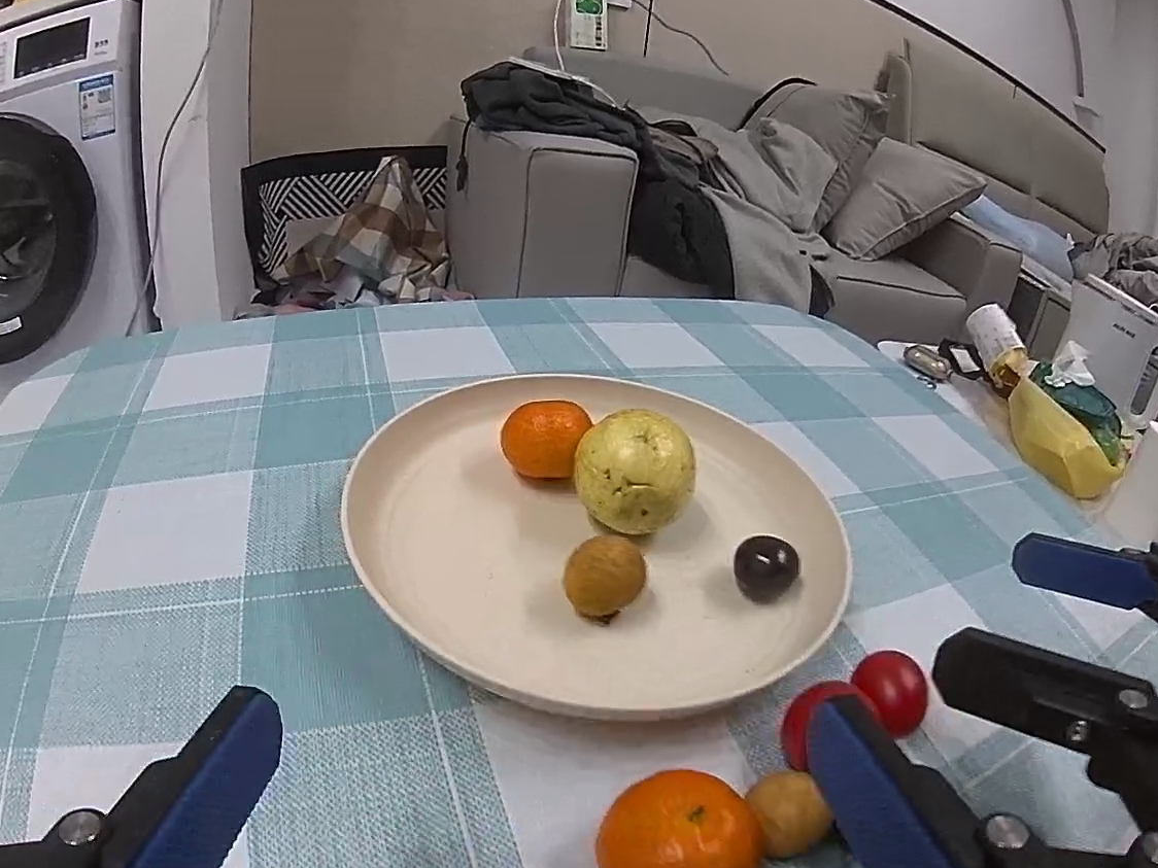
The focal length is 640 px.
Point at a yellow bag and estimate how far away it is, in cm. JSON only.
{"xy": [1066, 442], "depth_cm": 50.0}
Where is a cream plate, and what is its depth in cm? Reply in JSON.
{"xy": [438, 576], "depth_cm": 22.9}
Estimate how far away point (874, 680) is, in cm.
18.3
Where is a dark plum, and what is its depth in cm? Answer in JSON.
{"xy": [768, 567], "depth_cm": 22.0}
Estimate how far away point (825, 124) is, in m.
1.169
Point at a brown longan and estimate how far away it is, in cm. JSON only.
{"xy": [605, 578], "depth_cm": 20.7}
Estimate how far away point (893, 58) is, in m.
1.475
